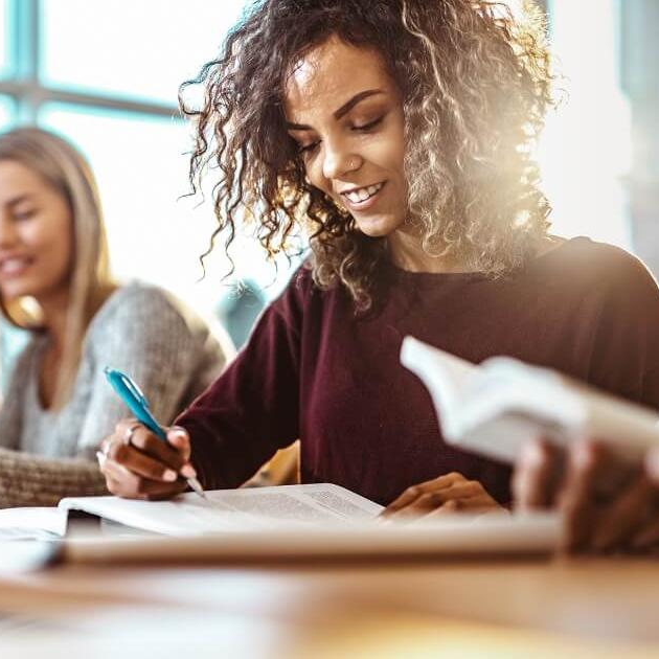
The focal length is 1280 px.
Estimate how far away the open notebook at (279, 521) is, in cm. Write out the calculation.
Edge pixels: (67, 537), (561, 534)
True size: about 29.3 cm
Apparent size = sqrt((561 - 67)^2 + (537 - 534)^2) = 494 px
Distance from the camera = focal length * true size / apparent size = 1280 * 29.3 / 494 = 75.9 cm
